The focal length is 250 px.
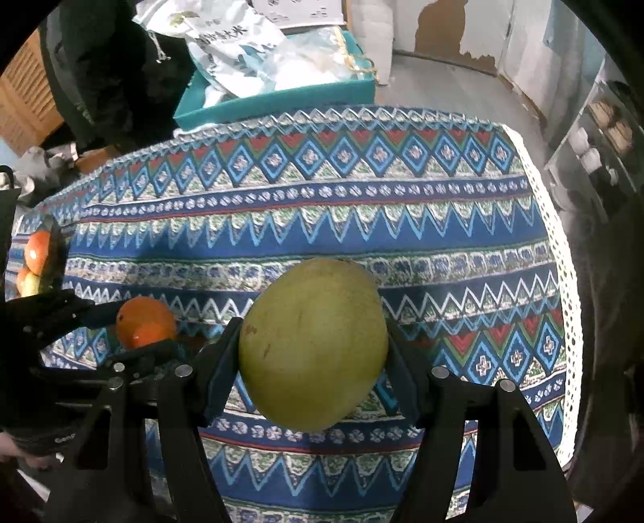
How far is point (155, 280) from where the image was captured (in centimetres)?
21.3

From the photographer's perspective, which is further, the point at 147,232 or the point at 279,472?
the point at 147,232

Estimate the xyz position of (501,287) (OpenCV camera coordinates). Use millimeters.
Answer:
(157, 23, 161)

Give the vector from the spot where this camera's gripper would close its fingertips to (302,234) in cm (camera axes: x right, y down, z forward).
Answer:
(-0.9, -5.9, 8.6)

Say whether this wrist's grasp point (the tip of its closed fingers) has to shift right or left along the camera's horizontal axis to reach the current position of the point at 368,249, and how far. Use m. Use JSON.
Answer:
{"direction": "right", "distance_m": 0.046}

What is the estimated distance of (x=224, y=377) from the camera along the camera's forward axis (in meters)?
0.081

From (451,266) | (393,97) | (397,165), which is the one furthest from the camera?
(393,97)

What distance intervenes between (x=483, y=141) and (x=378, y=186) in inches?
5.62

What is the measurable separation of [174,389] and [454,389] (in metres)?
0.089

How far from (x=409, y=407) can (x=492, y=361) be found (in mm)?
140

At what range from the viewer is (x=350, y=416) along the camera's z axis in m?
0.151

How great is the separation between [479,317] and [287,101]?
38.5 centimetres

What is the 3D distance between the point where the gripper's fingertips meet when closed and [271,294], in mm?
42

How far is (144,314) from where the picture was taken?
0.136m

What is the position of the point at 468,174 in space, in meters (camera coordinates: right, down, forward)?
(0.159, -0.087, 0.205)

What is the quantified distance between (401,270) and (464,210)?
0.089m

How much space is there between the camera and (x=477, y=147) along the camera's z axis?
205 millimetres

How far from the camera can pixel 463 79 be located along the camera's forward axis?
876 mm

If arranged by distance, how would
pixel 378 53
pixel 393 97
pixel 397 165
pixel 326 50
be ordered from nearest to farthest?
1. pixel 397 165
2. pixel 326 50
3. pixel 378 53
4. pixel 393 97

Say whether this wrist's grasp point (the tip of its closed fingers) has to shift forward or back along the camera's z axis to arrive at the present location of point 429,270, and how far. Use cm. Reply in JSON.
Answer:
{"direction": "forward", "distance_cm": 5.8}

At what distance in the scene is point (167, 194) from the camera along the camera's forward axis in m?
0.247

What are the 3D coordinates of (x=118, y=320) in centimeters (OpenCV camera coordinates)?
(-13.3, 4.1, 13.0)

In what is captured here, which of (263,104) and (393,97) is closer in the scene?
(263,104)

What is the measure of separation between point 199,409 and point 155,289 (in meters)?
0.192

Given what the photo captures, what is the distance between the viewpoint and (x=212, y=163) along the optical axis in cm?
24.2

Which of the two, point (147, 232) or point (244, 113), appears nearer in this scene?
point (147, 232)

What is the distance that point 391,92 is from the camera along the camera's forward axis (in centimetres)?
83.1
